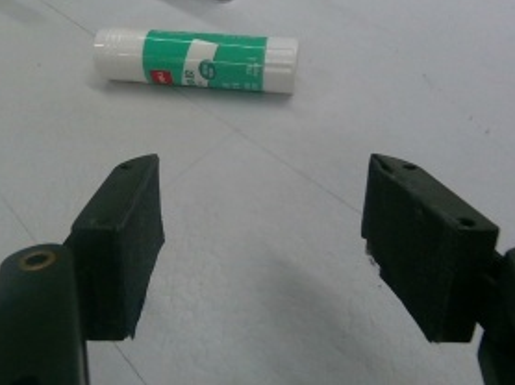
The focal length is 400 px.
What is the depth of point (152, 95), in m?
0.200
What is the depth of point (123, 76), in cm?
19.6
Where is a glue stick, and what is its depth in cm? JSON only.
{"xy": [154, 56], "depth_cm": 18.6}
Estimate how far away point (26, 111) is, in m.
0.199
